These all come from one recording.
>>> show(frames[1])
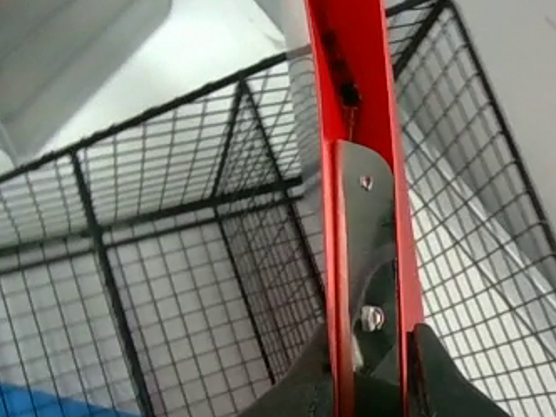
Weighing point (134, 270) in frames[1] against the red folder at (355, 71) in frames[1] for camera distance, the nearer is the red folder at (355, 71) in frames[1].
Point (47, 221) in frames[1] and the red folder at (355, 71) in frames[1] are 33.7 cm apart.
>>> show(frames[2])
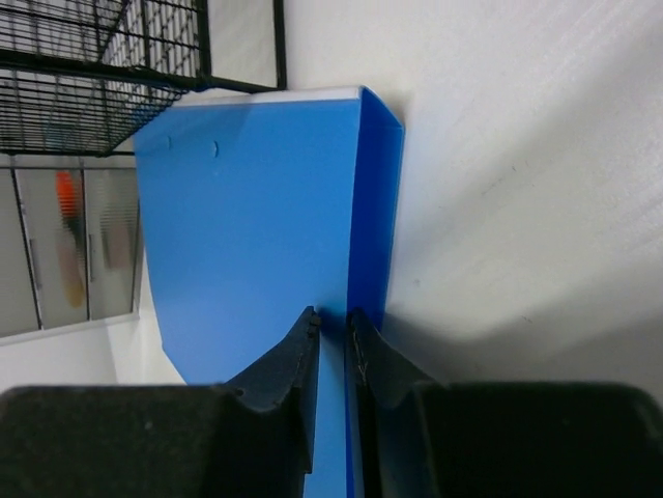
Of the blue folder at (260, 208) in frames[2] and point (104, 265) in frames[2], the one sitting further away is point (104, 265) in frames[2].
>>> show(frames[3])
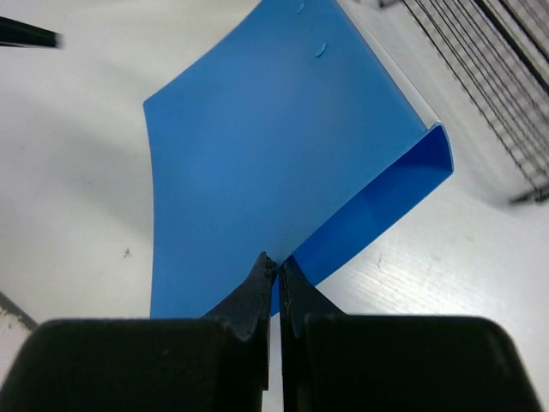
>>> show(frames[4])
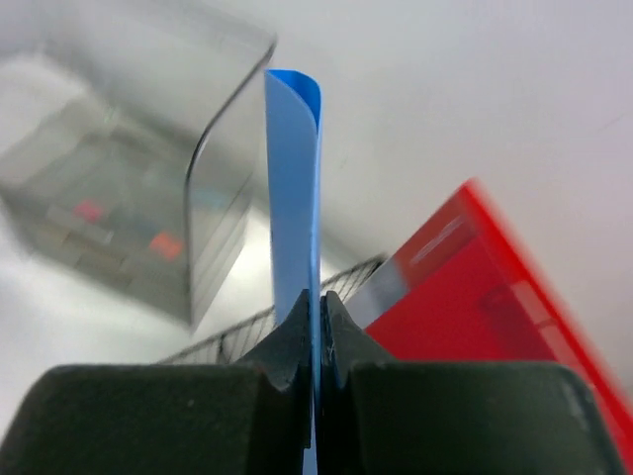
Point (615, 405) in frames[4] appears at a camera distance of 22.8 cm.
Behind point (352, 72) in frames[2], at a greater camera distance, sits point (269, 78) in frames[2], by 4.7 cm.
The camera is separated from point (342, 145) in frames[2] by 12.1 cm.
